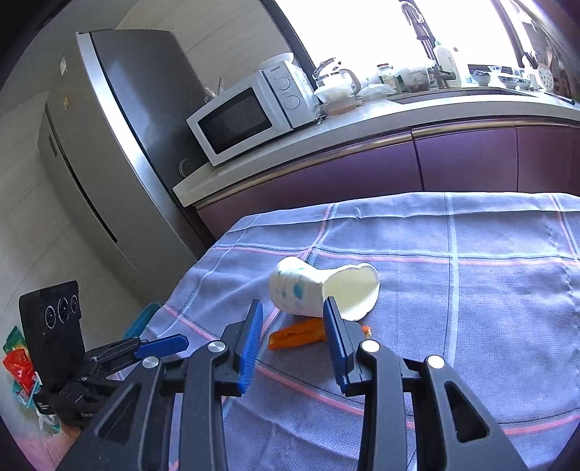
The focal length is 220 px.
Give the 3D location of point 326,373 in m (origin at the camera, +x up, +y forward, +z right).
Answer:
(-0.096, 0.154, 0.028)

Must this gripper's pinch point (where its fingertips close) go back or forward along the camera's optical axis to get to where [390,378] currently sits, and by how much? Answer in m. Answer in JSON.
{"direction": "back", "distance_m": 0.071}

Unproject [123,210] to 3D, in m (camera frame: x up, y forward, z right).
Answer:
(0.159, 0.692, -0.663)

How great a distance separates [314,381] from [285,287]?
0.259ft

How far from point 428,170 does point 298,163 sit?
1.101ft

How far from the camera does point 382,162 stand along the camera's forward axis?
0.48 metres

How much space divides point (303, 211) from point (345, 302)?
0.22m

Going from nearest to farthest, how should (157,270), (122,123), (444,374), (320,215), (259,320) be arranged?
(444,374), (259,320), (320,215), (122,123), (157,270)

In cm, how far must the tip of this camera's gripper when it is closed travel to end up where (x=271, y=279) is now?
6.7

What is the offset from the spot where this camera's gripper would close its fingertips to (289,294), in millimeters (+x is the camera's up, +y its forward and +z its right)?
(3, 40, -3)

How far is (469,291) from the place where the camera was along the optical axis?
0.14 meters

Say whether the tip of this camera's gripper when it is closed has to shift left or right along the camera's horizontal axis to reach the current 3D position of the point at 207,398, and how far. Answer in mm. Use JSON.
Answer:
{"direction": "left", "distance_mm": 26}

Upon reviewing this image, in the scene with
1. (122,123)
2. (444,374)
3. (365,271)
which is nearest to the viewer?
(444,374)

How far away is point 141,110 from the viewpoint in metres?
0.56

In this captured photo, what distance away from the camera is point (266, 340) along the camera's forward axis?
20.4 centimetres

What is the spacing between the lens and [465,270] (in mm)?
158

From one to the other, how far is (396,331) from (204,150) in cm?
89.4

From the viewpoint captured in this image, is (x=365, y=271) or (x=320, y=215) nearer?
(x=365, y=271)

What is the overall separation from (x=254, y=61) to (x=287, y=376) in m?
1.20

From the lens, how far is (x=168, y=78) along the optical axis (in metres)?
0.67

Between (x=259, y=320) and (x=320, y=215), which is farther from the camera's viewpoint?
(x=320, y=215)

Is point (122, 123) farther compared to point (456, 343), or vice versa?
point (122, 123)

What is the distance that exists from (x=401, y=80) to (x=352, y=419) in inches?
44.12

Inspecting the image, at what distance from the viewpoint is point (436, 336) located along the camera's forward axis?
0.440 feet

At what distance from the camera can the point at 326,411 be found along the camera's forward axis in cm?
12.9

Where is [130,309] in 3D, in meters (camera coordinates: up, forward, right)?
(-0.406, 1.222, -1.120)

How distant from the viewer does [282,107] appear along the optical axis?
0.62 meters
